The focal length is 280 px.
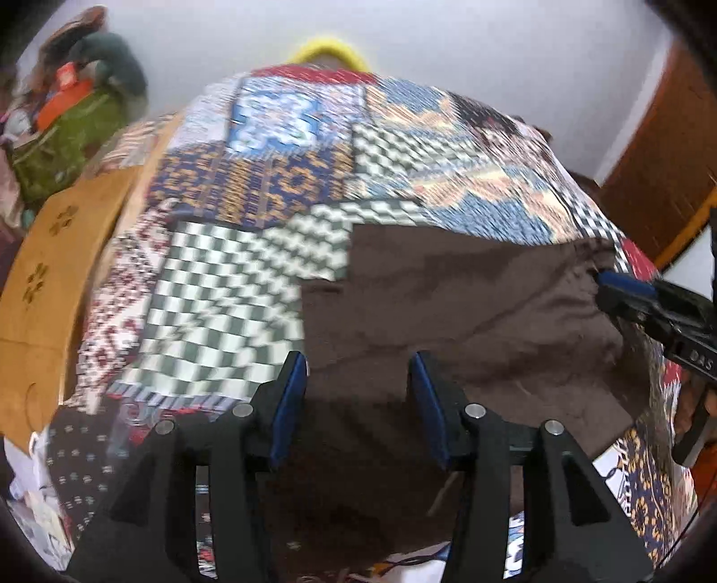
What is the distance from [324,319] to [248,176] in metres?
0.25

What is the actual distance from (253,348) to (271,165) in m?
0.25

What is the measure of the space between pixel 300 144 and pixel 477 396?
0.35 meters

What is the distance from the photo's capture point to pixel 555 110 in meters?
1.07

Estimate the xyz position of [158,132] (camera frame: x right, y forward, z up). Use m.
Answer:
(-0.478, 0.443, 0.372)

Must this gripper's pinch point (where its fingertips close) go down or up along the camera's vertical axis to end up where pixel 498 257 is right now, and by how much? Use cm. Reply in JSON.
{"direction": "up", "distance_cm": 5.6}

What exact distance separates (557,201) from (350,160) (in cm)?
25.4

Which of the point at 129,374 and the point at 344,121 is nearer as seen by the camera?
the point at 129,374

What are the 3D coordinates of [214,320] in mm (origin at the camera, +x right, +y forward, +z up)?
(-115, 195, -25)

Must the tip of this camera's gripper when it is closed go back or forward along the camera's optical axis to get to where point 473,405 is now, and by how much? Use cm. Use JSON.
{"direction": "back", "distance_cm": 5.6}

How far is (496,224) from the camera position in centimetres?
23.4

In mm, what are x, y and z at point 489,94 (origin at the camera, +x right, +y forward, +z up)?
(667, 1040, 1002)

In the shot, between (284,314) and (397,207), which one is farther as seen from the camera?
(397,207)

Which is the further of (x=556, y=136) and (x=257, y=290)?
(x=556, y=136)

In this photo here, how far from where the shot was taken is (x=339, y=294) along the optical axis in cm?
16.8

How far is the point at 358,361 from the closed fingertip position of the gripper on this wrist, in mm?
6

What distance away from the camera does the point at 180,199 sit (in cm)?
24.9

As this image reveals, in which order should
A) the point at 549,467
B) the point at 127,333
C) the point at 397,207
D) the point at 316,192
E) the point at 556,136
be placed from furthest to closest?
the point at 556,136
the point at 316,192
the point at 397,207
the point at 127,333
the point at 549,467

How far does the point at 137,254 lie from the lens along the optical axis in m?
0.22

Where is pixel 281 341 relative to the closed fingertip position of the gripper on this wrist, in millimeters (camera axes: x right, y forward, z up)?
(-53, 50, -1)

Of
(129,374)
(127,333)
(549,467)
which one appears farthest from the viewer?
(127,333)

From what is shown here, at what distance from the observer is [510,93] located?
1020 millimetres

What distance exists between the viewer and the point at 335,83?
400mm

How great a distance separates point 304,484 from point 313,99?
1.515 ft

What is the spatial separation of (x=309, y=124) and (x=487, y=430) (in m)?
0.40

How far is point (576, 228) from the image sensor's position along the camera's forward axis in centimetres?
22.6

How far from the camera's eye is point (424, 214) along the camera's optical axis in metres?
0.26
